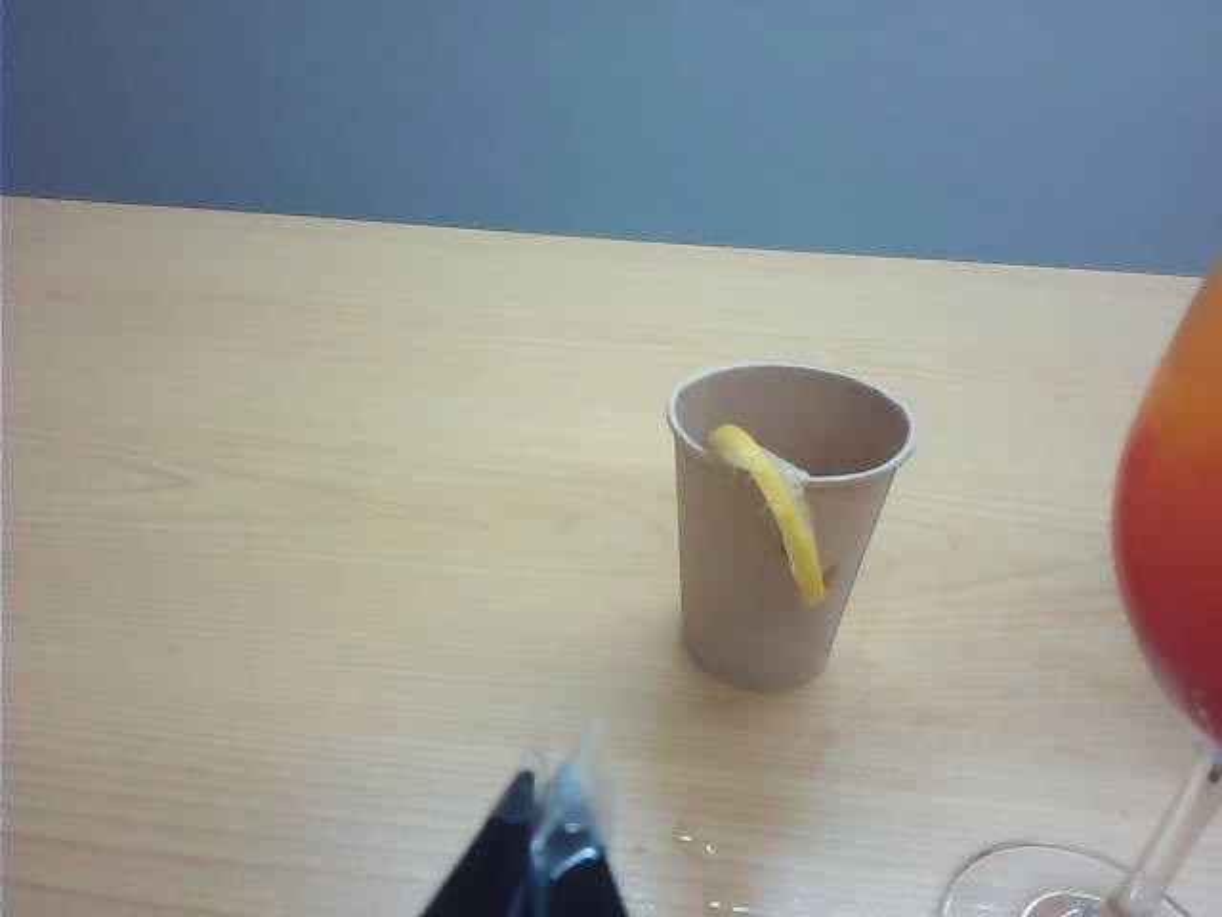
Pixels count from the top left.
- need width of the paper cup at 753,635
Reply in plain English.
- Looks like 0.061 meters.
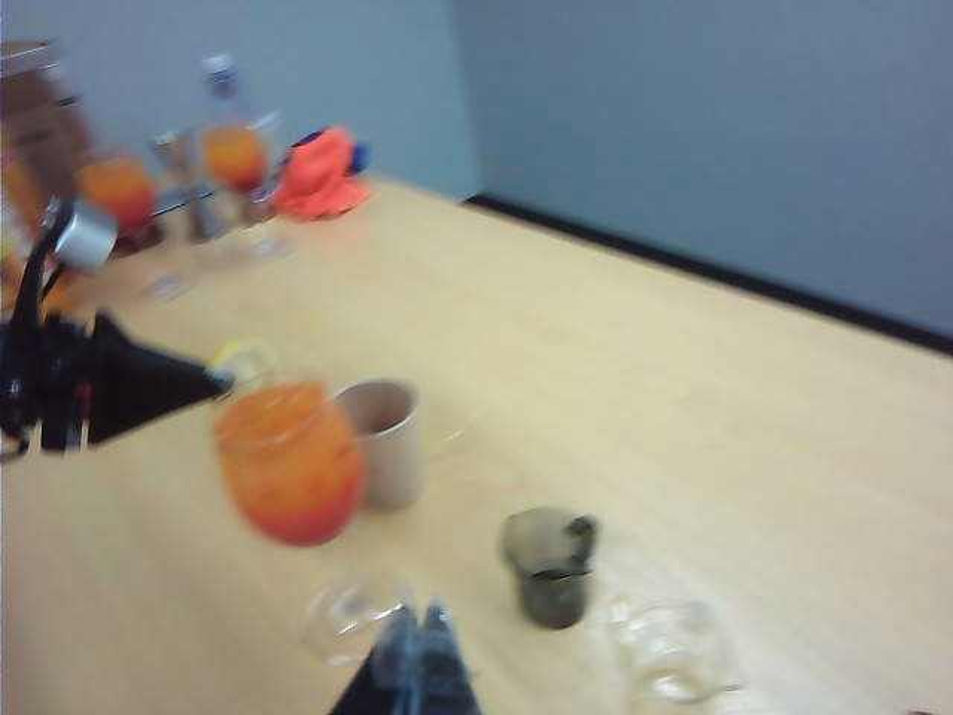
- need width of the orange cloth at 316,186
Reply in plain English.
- Looks like 0.146 meters.
